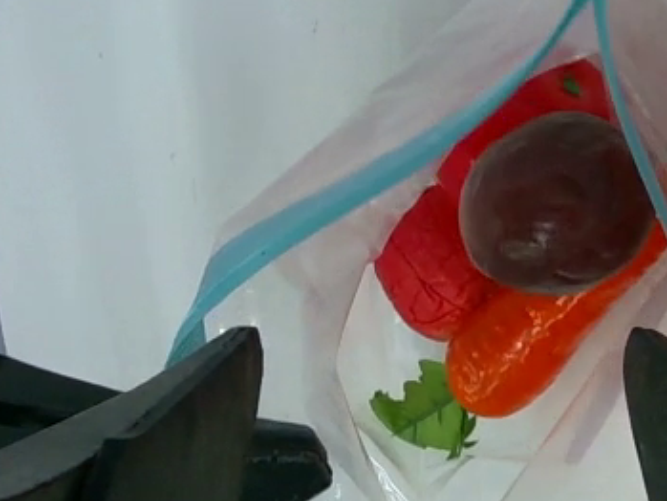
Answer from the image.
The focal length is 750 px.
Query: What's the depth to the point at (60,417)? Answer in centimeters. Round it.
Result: The depth is 17 cm.
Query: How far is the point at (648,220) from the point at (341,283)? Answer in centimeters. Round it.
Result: approx 23 cm
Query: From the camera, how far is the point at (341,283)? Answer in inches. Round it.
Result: 17 in from the camera.
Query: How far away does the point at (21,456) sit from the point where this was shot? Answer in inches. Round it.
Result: Close to 4 in.
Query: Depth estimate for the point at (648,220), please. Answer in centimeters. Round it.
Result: Maybe 23 cm.
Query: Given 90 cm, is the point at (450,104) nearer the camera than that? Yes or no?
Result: Yes.
